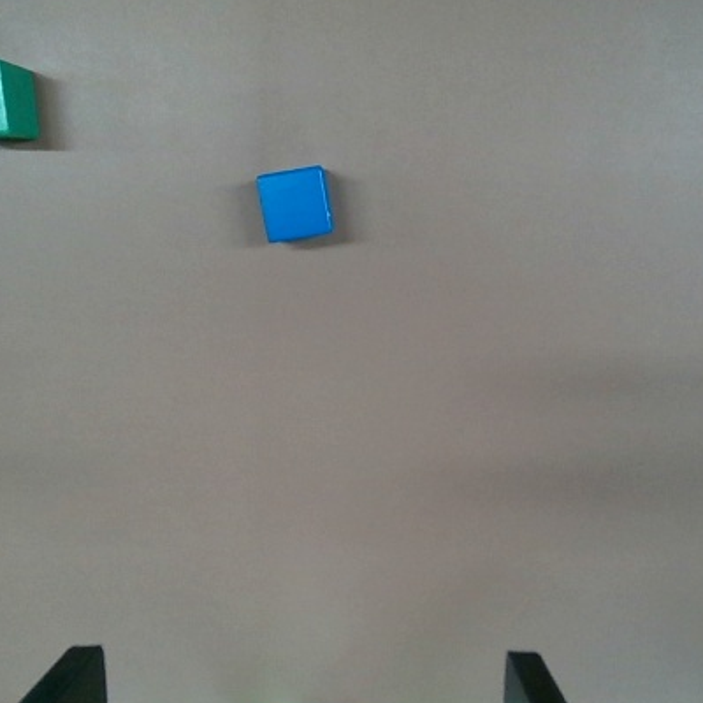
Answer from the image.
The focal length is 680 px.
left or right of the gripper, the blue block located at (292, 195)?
left
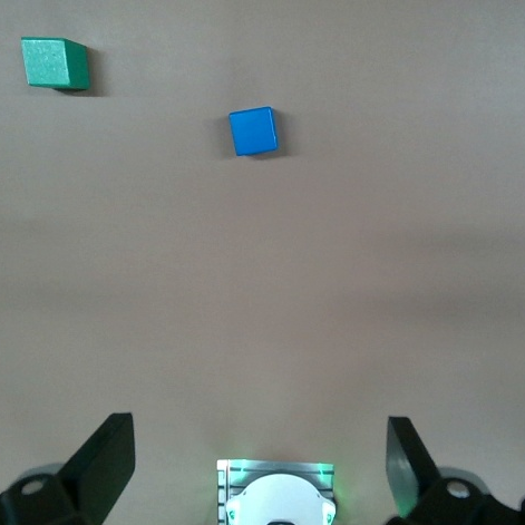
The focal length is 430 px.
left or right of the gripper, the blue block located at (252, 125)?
left
